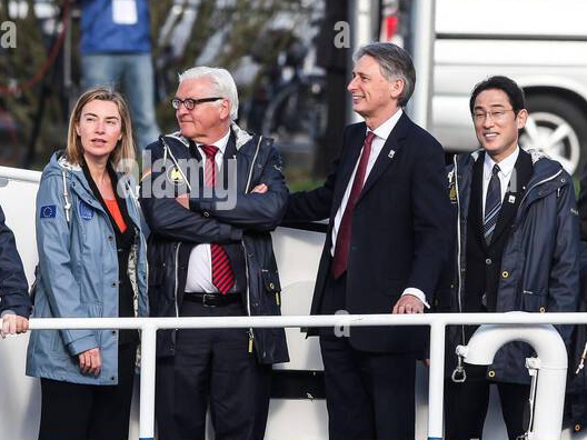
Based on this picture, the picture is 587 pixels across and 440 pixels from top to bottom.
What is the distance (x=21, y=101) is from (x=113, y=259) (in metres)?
18.0

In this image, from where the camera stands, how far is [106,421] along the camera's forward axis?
11689mm

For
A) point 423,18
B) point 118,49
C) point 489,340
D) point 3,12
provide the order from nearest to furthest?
point 489,340 → point 423,18 → point 118,49 → point 3,12

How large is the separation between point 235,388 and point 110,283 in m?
0.55

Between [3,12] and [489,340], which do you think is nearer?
[489,340]

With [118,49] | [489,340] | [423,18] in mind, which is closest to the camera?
[489,340]

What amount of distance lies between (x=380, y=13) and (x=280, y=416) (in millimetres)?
10511

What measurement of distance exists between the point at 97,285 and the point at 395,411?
1016 mm

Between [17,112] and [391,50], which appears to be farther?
[17,112]

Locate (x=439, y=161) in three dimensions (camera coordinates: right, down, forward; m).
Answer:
(0.45, -0.18, 11.45)

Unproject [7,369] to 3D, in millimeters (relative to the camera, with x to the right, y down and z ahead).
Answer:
(-945, 494, 12334)

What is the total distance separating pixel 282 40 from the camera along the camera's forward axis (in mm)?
29751

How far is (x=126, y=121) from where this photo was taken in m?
11.5

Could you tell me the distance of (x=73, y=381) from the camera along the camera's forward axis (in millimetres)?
11265

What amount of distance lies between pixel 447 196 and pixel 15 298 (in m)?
1.41

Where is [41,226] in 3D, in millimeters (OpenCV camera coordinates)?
(-762, 18, 11310)

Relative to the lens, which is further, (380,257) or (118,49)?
(118,49)

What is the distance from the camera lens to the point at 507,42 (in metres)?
26.1

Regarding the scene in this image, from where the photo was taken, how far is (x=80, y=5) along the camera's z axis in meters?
24.1

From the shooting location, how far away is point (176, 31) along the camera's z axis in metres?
29.1

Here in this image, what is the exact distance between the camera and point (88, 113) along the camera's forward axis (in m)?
11.4

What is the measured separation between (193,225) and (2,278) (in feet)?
2.29

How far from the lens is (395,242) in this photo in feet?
37.8
